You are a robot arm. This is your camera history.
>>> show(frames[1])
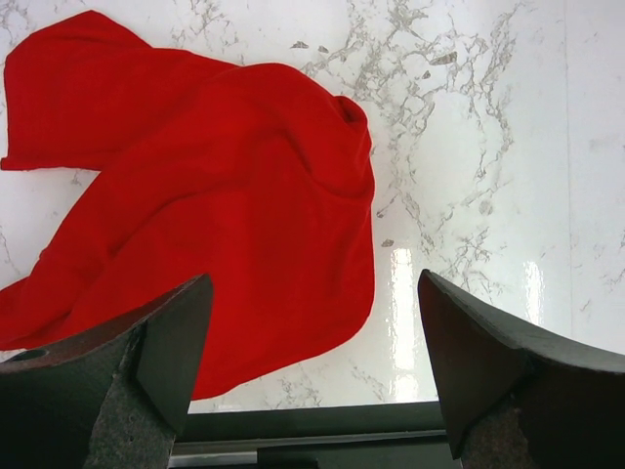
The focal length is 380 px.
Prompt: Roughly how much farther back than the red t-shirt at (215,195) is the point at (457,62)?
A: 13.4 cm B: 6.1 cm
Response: B

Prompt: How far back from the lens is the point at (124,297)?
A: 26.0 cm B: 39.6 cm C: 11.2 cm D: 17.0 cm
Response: A

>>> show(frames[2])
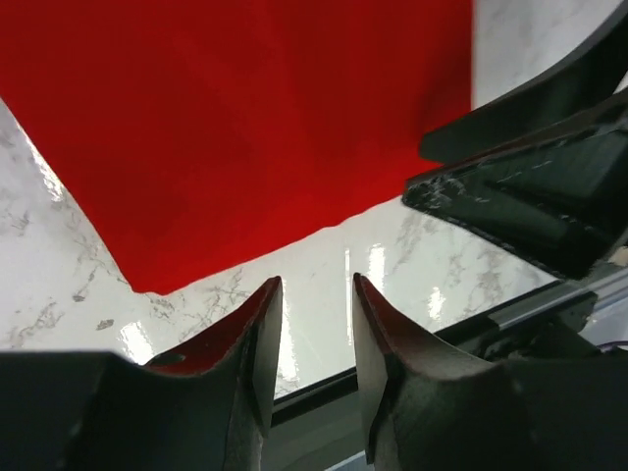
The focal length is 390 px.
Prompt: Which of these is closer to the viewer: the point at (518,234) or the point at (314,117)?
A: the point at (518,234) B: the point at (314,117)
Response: A

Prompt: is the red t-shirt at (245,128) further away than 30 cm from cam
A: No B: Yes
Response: A

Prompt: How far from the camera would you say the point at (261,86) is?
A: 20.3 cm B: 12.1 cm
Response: A

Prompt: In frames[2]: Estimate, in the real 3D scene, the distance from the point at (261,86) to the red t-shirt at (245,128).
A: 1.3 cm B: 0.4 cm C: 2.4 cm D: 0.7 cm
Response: C

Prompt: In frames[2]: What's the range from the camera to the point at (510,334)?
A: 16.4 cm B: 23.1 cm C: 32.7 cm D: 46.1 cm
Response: D

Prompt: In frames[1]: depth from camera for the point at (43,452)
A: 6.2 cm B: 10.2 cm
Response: A

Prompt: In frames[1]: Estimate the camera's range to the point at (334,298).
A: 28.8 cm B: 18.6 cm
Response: A

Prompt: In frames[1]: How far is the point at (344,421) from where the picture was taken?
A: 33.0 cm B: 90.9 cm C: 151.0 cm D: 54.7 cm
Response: A

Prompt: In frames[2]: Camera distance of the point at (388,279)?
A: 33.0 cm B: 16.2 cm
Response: A

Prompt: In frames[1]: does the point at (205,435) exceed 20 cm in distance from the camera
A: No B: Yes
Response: B

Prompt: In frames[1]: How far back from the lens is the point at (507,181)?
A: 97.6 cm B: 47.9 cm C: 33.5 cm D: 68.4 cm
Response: C

